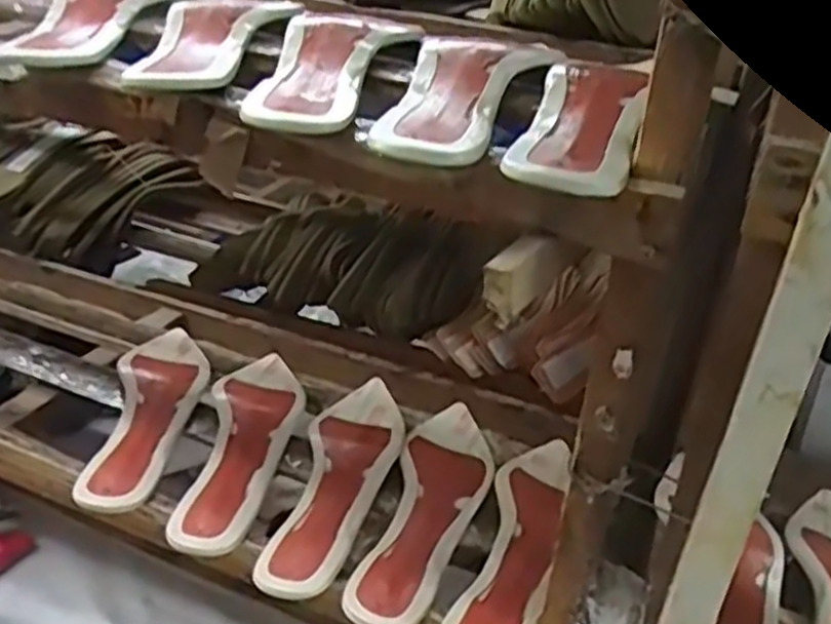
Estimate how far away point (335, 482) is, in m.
0.615
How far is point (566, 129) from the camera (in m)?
0.399
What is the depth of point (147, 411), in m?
0.669
